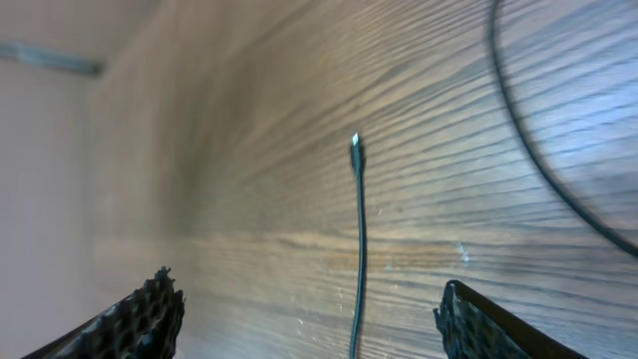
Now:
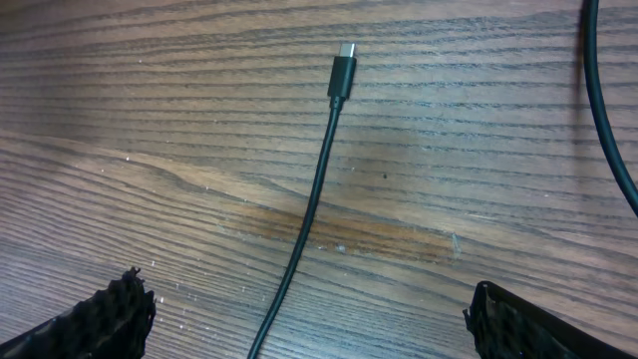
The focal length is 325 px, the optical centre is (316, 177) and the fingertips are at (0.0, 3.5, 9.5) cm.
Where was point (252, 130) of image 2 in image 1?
[321, 203]
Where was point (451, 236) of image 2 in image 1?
[457, 244]
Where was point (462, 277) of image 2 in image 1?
[476, 274]
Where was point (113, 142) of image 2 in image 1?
[260, 229]
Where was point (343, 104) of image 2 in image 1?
[363, 171]
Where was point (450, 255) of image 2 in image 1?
[461, 259]
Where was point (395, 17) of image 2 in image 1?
[377, 107]
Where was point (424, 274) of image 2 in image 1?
[447, 277]
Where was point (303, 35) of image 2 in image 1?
[333, 138]
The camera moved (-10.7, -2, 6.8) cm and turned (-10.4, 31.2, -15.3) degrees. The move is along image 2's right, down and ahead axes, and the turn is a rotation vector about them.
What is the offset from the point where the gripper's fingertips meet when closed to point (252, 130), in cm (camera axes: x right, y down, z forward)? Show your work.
Same point in image 1: (321, 203)
Lens distortion: small
Corrected for the turn = (321, 203) rotated by (10.4, -31.2, 15.3) degrees = (128, 116)
Parallax in x = 128 - 252 = -124 px
Pixels from centre = 128 - 316 = -188 px
Depth = (focal length * move right - pixels from centre * move ahead) / parallax = (325 * (-10.7) - (-188) * 6.8) / (-124) = (-3477.5 - (-1278.4)) / (-124) = -2199.1 / (-124) = 17.7 cm
Right of the camera = (x - centre x) * depth / focal length = (252 - 316) * 17.7 / 325 = -3.5 cm
Down from the camera = (y - centre y) * depth / focal length = (130 - 177) * 17.7 / 325 = -2.6 cm
Offset = (right, down, depth) - fingertips = (-3.5, -2.6, 17.7) - (0.0, 3.5, 9.5) = (-3.5, -6.1, 8.2) cm
Between the fingers? no
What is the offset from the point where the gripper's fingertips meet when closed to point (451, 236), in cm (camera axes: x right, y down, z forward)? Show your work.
Same point in image 1: (457, 244)
Lens distortion: small
Corrected for the turn = (457, 244) rotated by (10.4, -31.2, 15.3) degrees = (259, 190)
Parallax in x = 259 - 451 = -192 px
Pixels from centre = 259 - 316 = -57 px
Depth = (focal length * move right - pixels from centre * move ahead) / parallax = (325 * (-10.7) - (-57) * 6.8) / (-192) = (-3477.5 - (-387.6)) / (-192) = -3089.9 / (-192) = 16.1 cm
Right of the camera = (x - centre x) * depth / focal length = (451 - 316) * 16.1 / 325 = 6.7 cm
Down from the camera = (y - centre y) * depth / focal length = (236 - 177) * 16.1 / 325 = 2.9 cm
Offset = (right, down, depth) - fingertips = (6.7, 2.9, 16.1) - (0.0, 3.5, 9.5) = (6.7, -0.6, 6.6) cm
Between the fingers? no
